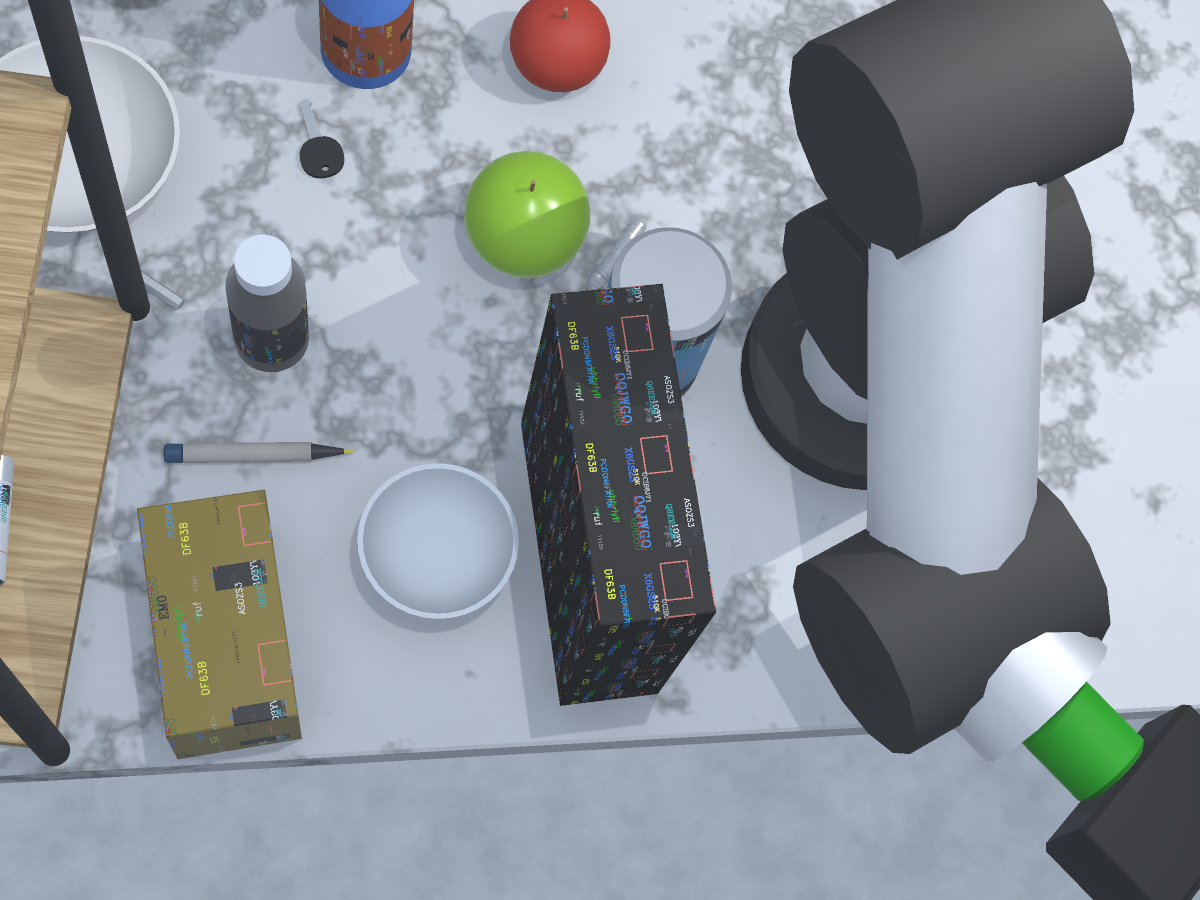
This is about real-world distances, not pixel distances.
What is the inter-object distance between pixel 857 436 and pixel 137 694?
431 mm

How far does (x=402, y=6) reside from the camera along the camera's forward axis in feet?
3.854

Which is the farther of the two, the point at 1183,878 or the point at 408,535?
the point at 408,535

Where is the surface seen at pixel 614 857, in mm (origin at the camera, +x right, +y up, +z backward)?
(15, -410, -2051)

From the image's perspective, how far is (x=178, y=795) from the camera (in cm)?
202.2

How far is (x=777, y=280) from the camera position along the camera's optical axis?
1241mm

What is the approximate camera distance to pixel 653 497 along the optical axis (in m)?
0.977

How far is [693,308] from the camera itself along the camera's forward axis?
3.596 ft

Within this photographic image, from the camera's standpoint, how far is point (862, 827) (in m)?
2.089

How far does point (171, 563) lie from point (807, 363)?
377 millimetres

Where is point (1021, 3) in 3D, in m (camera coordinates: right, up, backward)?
(0.190, 0.201, -0.917)

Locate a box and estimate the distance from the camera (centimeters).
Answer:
(614, 495), 97.5 centimeters

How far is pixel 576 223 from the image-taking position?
46.32 inches

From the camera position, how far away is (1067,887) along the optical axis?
6.867ft

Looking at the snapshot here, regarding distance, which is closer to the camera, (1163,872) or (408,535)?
(1163,872)

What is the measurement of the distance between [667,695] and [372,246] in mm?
320

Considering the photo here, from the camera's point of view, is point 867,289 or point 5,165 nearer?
point 5,165

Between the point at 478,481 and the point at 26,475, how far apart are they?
9.94 inches
